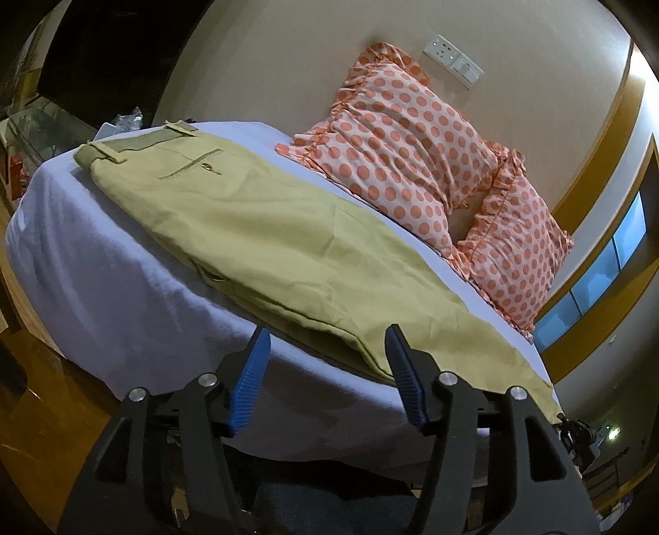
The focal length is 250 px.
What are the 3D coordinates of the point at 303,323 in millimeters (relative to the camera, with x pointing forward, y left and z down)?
(148, 15, 32)

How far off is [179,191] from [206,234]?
51 mm

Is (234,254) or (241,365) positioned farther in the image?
(234,254)

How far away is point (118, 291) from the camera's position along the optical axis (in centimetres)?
13.1

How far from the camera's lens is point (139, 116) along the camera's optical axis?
1.439 feet

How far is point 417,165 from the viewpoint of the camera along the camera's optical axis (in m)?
0.52

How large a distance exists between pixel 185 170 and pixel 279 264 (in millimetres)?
129

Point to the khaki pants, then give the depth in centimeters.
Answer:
(264, 231), 19.1 centimeters

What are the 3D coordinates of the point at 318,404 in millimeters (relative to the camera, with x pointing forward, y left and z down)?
(166, 7, 98)

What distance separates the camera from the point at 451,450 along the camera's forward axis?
4.5 cm

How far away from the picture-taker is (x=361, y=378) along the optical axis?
0.553 ft

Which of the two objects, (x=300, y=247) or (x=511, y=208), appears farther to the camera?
(x=511, y=208)

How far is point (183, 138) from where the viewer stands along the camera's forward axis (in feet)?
0.77

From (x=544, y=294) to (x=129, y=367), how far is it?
0.96 meters

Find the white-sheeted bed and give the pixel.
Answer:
(103,288)

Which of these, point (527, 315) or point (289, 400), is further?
point (527, 315)

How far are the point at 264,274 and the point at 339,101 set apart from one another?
0.59m

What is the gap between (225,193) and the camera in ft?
0.64

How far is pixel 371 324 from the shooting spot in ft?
0.69
